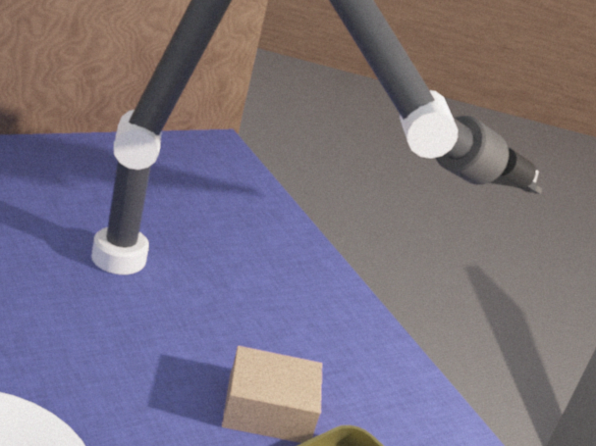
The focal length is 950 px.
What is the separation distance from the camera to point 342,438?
1055mm

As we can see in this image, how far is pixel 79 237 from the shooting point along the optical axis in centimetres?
128.6

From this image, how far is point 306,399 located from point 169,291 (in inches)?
11.02

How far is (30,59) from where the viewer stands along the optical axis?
4.668 feet

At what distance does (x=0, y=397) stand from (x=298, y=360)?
0.33 metres

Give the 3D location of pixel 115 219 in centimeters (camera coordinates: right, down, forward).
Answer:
(-23.2, -0.5, 120.9)

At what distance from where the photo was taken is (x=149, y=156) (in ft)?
3.77

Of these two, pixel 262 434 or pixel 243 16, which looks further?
pixel 243 16

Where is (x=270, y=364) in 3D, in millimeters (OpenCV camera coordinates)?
(-31, 160, 1077)

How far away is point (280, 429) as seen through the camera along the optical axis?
1.04m

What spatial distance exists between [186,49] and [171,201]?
0.38 metres

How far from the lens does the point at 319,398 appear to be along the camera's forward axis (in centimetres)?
104.6

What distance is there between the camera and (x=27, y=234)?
49.80 inches

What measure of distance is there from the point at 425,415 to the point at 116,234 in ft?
1.48

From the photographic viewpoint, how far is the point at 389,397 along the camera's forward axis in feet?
3.78
